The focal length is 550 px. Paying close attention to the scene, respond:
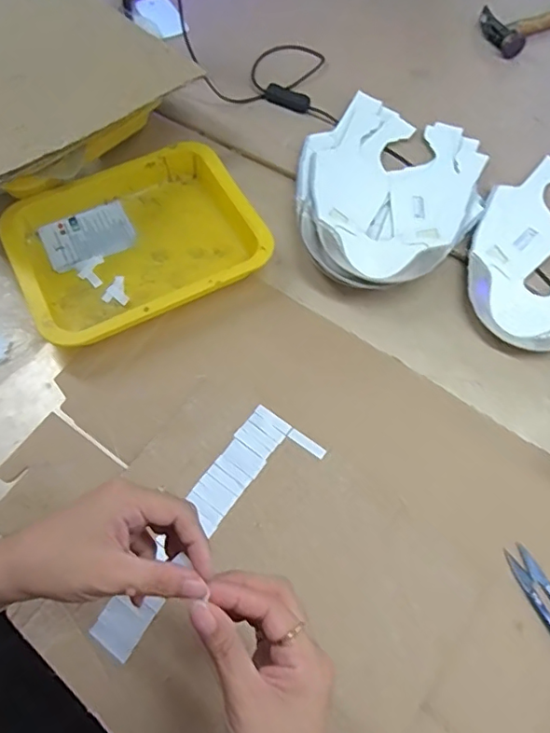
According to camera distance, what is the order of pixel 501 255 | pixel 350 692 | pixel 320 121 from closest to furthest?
pixel 350 692
pixel 501 255
pixel 320 121

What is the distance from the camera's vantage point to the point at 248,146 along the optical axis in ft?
2.22

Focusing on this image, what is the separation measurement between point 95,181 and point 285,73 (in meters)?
0.31

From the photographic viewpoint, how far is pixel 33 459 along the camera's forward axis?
19.15 inches

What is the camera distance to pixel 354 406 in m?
0.54

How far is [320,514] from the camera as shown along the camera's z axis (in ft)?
1.62

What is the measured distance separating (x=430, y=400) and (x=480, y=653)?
204 mm

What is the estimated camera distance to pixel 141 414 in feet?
1.68

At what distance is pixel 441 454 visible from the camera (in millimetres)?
521

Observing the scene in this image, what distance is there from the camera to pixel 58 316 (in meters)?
0.55

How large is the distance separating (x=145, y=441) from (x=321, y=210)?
312 millimetres

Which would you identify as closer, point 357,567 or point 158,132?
point 357,567

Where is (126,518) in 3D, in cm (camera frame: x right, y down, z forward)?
(-8.7, 8.7, 31.6)

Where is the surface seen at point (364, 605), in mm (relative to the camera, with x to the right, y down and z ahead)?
(69, 190, 468)

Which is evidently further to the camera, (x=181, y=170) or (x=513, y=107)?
(x=513, y=107)

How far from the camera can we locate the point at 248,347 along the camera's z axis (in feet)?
1.82

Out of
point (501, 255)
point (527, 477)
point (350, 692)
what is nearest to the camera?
point (350, 692)

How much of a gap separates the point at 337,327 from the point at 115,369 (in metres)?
0.23

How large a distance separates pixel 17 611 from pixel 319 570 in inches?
9.68

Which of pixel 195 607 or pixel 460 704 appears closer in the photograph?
pixel 195 607

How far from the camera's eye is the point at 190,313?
0.57 m

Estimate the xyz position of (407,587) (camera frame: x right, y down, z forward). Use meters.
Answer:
(0.105, 0.178, 0.477)

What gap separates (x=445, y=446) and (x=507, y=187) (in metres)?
0.33
